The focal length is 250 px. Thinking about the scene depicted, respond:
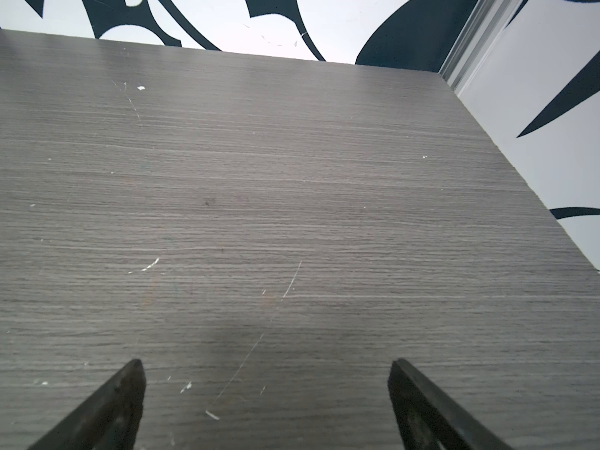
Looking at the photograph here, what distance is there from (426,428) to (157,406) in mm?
116

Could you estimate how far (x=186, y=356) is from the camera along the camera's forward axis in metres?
0.130

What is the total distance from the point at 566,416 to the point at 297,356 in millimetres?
149

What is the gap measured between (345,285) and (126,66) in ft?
1.129

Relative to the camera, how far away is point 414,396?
0.275 feet

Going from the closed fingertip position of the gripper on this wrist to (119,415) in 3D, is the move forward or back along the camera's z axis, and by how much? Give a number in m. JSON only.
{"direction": "back", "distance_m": 0.023}

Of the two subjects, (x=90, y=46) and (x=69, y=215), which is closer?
(x=69, y=215)

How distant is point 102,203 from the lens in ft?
0.566

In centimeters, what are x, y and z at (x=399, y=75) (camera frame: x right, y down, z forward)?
(14.2, -20.5, 39.1)

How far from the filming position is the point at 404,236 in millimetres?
211

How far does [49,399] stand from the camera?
107 mm

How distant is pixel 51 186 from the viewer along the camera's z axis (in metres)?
0.172

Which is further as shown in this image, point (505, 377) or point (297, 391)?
point (505, 377)

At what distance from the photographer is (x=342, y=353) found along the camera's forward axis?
15.0 cm

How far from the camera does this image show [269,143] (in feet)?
0.814

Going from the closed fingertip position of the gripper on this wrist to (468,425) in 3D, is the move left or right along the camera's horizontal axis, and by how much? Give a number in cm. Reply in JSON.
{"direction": "right", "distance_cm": 5.4}

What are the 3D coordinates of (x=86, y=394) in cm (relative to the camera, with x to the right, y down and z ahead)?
(-10.5, 7.8, 11.1)

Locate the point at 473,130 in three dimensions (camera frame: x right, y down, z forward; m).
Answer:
(0.203, -0.105, 0.328)

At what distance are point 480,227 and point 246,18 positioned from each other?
374mm

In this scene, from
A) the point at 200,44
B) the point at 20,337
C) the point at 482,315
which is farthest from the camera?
the point at 200,44

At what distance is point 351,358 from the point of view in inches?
5.86

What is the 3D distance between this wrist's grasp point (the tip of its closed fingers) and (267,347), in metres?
0.052

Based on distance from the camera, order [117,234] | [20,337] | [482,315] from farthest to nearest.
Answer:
[482,315]
[117,234]
[20,337]

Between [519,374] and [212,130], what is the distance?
0.287m

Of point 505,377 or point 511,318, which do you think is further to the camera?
point 511,318

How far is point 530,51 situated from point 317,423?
18.19 inches

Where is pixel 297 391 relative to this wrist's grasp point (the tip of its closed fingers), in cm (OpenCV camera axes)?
(1.1, 3.1, 4.0)
